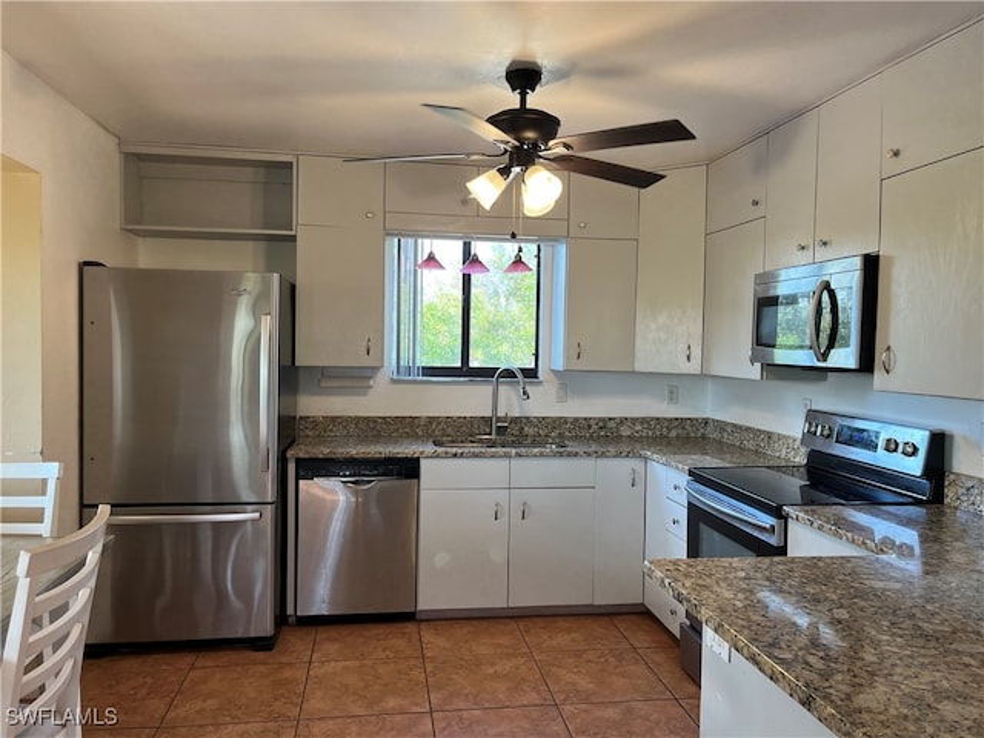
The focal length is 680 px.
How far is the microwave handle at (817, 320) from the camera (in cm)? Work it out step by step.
Edges: (824, 279), (824, 362)
Physical size ≈ 29.8 cm
Apparent size = 362 − 279 = 83 px
Depth = focal length × physical size / apparent size = 680 × 29.8 / 83 = 244.1 cm
